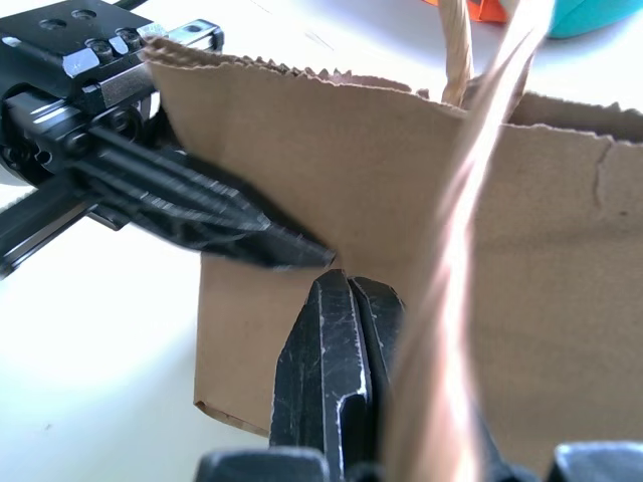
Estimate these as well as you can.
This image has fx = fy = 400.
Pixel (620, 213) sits 0.071 m from the camera.
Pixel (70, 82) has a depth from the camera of 0.104 m.
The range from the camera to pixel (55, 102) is 0.107 m.
